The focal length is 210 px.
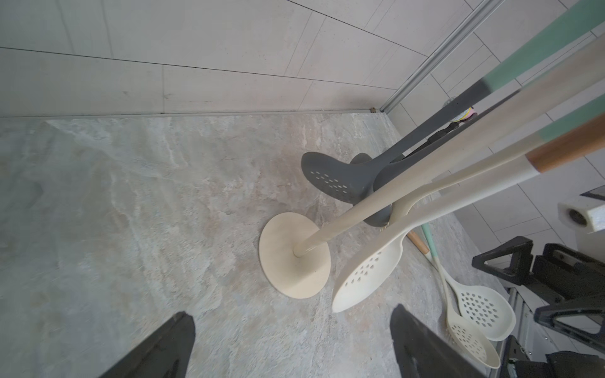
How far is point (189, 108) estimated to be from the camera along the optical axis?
1.279 ft

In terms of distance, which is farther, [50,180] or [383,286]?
[383,286]

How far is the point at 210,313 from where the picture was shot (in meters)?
0.267

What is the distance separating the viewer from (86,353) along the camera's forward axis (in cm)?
20.4

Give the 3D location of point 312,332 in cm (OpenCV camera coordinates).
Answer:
(2.8, 18.8, 31.6)

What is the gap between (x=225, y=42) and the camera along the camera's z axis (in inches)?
13.41

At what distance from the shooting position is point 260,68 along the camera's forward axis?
412mm

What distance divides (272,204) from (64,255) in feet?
0.862

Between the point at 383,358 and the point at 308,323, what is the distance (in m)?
0.153

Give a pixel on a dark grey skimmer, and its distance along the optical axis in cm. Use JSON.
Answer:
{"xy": [330, 178], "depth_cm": 24.2}

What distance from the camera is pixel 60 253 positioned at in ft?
0.743

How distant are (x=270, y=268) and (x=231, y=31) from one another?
0.353 meters

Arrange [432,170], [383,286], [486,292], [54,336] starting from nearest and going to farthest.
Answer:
[432,170] < [54,336] < [383,286] < [486,292]

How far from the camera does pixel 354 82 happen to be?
59.7cm

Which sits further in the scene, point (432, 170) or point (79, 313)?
point (79, 313)

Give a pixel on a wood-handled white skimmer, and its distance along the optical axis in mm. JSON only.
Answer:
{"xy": [367, 281], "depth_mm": 263}

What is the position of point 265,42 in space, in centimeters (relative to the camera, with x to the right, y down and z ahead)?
(-5.1, -25.7, 37.4)

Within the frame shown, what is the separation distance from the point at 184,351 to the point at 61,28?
353 millimetres

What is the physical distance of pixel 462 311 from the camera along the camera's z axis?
499 millimetres
